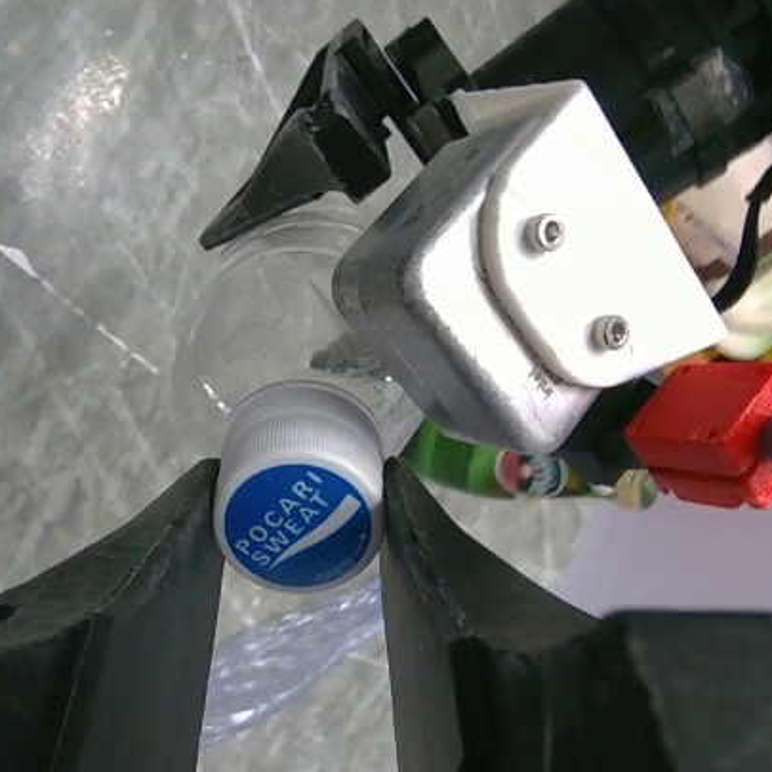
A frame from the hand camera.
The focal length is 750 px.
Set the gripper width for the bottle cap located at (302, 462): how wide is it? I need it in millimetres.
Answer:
Approximately 28mm.
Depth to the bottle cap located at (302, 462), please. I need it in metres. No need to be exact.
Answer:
Roughly 0.13m.
